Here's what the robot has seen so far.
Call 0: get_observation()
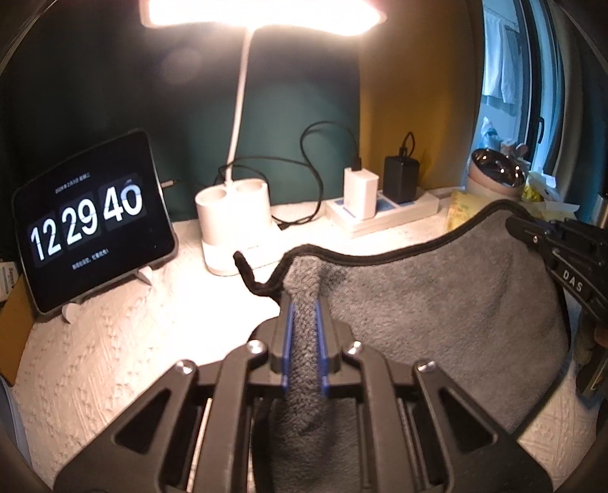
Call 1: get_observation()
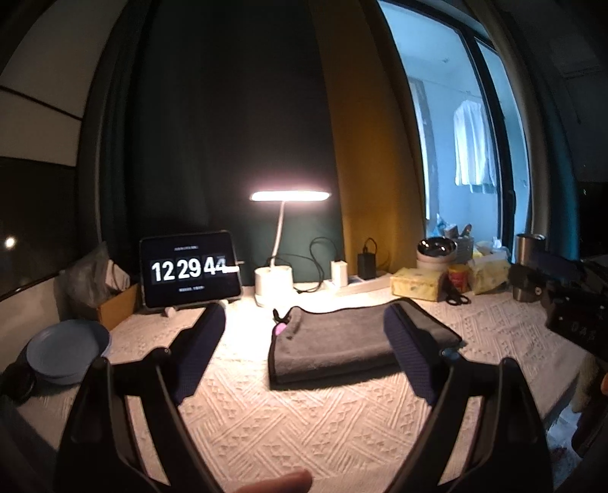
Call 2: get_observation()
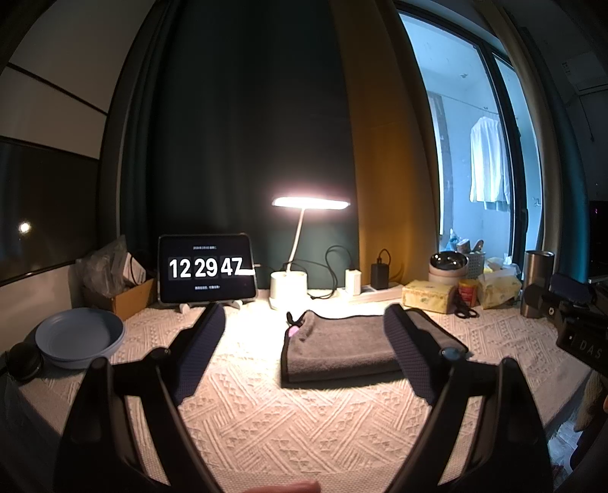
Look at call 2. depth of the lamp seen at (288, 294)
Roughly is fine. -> 0.57 m
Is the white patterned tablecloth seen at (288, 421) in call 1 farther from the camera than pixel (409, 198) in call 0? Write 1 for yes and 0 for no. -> 0
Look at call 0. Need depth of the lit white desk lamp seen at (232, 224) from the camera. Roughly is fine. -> 0.26 m
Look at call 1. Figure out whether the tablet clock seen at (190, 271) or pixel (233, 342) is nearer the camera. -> Pixel (233, 342)
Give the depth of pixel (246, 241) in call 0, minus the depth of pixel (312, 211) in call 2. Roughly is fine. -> -0.33 m
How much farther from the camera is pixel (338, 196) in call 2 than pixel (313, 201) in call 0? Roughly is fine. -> 0.25 m
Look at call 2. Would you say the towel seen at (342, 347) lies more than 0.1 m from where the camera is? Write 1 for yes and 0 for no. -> 1
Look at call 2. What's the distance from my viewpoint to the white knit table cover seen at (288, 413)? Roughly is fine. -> 0.21 m
